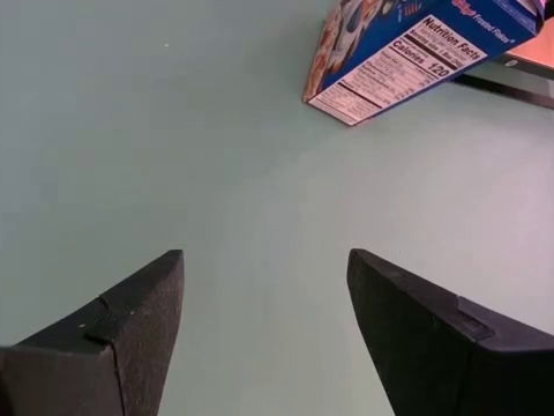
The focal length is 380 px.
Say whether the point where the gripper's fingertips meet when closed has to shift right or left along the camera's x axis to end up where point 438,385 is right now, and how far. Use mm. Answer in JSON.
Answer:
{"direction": "right", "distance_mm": 29}

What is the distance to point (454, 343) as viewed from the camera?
0.215ft

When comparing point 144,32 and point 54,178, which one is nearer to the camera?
point 54,178

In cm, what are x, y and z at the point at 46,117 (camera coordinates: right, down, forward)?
(-11.7, -4.6, 18.0)

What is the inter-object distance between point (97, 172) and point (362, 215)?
0.563 ft

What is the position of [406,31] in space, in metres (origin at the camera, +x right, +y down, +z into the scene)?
(0.059, -0.080, 0.176)

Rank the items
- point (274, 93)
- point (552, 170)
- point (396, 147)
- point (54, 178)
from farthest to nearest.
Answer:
point (552, 170)
point (396, 147)
point (274, 93)
point (54, 178)

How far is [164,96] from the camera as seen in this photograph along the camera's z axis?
210 millimetres

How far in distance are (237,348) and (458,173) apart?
8.84 inches

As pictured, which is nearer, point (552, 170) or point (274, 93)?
point (274, 93)

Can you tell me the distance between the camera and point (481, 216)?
32.0 cm

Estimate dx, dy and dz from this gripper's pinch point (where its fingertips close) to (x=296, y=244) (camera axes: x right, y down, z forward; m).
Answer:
(0.011, 0.004, 0.127)

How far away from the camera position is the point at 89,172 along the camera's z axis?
186 mm

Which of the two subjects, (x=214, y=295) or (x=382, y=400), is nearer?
(x=214, y=295)

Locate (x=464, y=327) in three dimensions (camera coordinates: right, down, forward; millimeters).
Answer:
(31, 20, 66)

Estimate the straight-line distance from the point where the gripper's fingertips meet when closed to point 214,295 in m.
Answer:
0.109

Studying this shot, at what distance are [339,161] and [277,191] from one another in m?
0.054

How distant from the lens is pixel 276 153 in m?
0.239

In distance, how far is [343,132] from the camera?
10.49 inches

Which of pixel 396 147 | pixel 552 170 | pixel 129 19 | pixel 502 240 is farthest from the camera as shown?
pixel 552 170

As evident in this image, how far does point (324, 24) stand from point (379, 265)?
0.229m

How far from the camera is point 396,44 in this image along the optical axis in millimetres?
184

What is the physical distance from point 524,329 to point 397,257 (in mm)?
212

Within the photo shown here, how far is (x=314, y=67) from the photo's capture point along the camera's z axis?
10.07 inches

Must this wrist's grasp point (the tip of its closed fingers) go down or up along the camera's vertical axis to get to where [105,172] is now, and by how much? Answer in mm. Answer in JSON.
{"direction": "up", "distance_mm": 37}

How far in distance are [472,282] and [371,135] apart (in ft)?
0.461

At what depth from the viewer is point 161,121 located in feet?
0.681
